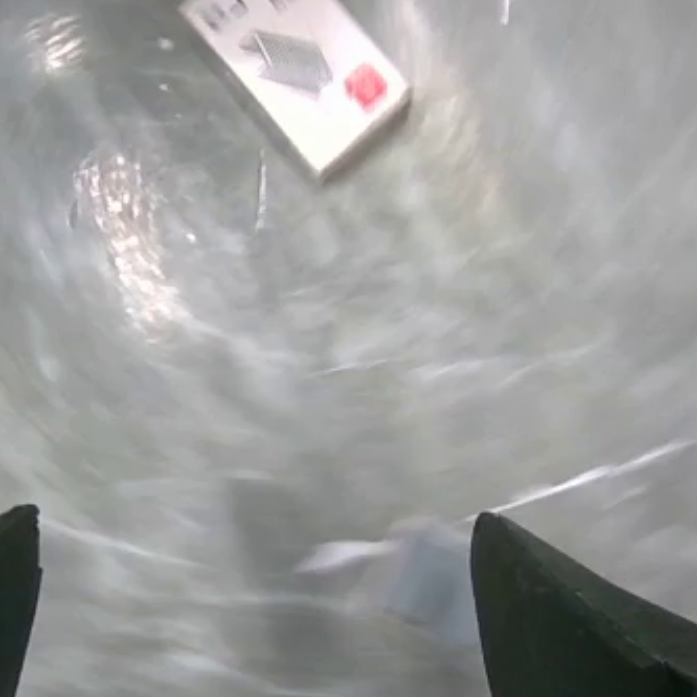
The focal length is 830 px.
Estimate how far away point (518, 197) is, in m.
0.216
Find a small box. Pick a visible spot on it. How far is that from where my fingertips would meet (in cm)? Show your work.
Where the fingertips would meet: pixel (251, 535), depth: about 14.9 cm
Small box: pixel (262, 9), depth: about 20.0 cm
Ahead = object depth - fingertip depth = 20.0 - 14.9 = 5.1 cm
Right of the fingertips: about 0.1 cm
Down from the fingertips: about -12.2 cm
Total distance = sqrt(ahead^2 + right^2 + down^2) = sqrt(5.1^2 + 0.1^2 + (-12.2)^2) = 13.2 cm
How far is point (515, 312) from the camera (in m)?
0.220
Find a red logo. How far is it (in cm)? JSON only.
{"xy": [365, 86], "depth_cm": 19.9}
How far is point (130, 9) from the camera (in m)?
0.219
